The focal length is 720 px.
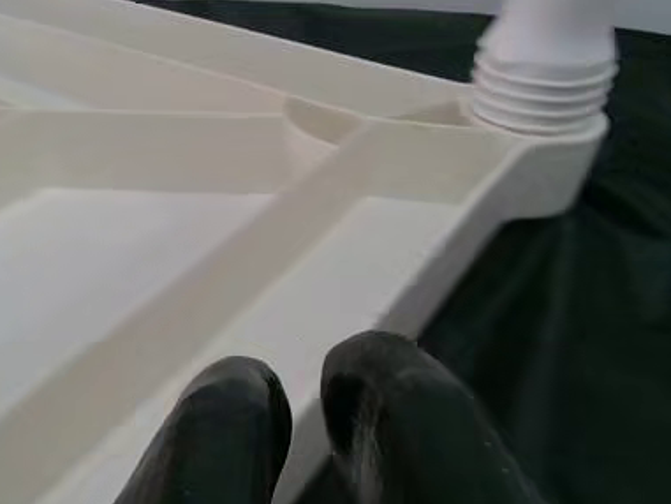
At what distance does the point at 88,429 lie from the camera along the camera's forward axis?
0.148 meters

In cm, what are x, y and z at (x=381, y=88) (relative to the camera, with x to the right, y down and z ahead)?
(1.6, -5.9, 27.0)

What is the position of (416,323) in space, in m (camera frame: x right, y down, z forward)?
(0.022, 0.020, 0.201)

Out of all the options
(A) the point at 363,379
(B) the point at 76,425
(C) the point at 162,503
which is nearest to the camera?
(C) the point at 162,503

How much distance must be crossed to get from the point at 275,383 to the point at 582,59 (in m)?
0.182

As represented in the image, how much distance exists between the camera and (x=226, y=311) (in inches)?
7.50

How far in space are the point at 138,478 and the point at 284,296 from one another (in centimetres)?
13.6

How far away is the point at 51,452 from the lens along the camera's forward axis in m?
0.141

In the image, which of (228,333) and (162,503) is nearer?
(162,503)

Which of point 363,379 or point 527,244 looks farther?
point 527,244

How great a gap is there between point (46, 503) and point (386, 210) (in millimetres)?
146

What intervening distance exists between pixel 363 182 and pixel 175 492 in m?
0.191

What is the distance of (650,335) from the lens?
22.1 centimetres

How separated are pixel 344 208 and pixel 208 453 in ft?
0.582

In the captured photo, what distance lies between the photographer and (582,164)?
242 millimetres

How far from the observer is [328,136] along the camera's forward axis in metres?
0.256

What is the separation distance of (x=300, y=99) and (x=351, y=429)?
182 mm

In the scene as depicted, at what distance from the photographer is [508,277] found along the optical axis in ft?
0.764

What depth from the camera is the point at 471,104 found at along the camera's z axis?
0.817ft

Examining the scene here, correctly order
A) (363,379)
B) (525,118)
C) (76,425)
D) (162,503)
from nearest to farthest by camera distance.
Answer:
(162,503) < (363,379) < (76,425) < (525,118)

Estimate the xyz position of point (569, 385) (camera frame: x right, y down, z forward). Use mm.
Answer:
(63, 36, 199)

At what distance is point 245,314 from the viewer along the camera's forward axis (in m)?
0.194

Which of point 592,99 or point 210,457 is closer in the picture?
point 210,457
